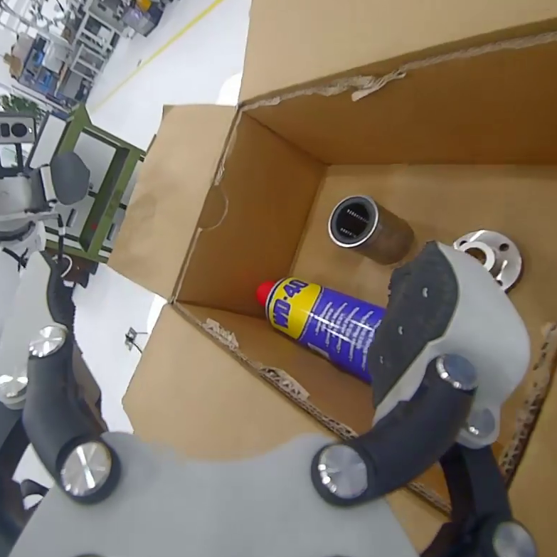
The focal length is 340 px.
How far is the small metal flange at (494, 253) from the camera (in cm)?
25.9
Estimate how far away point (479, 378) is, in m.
0.073
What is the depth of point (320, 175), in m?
0.455
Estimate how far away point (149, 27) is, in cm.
403.3
